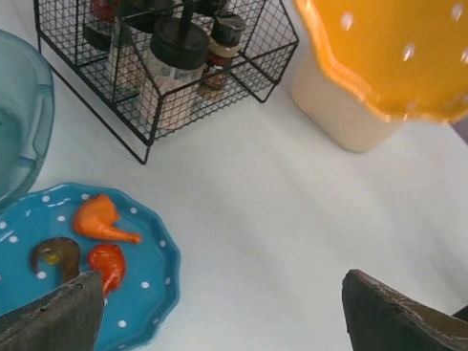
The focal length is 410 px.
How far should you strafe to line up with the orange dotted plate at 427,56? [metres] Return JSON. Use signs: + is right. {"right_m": 0.145}
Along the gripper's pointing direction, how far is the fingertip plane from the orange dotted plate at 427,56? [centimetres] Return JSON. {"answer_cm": 19.9}
